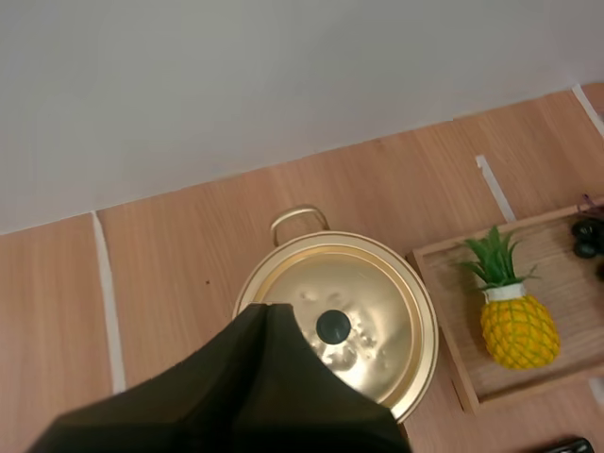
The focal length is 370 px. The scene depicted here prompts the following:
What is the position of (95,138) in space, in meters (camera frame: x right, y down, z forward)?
(-0.181, -0.074, 0.310)

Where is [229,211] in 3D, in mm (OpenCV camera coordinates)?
(-90, -16, 421)

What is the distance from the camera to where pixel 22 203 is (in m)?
0.367

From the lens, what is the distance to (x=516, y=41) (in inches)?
13.90

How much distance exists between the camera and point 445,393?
1.169 ft

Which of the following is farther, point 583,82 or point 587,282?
point 583,82

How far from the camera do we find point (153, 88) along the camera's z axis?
0.277 metres

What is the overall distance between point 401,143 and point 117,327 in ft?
1.247

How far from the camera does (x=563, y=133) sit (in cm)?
45.2

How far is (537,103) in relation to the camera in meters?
0.469

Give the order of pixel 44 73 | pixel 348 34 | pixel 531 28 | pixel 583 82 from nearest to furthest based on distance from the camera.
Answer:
1. pixel 44 73
2. pixel 348 34
3. pixel 531 28
4. pixel 583 82

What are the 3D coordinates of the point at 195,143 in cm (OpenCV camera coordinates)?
(-11.1, -8.0, 35.9)

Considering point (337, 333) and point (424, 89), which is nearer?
point (337, 333)

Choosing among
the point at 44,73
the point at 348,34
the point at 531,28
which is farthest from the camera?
the point at 531,28

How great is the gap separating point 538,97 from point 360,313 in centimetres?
38.7

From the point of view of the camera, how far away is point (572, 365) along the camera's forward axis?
1.167 ft

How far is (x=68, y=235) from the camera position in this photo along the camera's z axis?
1.345 ft

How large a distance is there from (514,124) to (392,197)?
0.192 metres

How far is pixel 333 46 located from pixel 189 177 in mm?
217

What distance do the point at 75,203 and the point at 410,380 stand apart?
0.379 m

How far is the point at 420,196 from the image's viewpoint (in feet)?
1.396

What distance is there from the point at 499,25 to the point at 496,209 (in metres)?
0.192

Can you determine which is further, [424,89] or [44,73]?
[424,89]
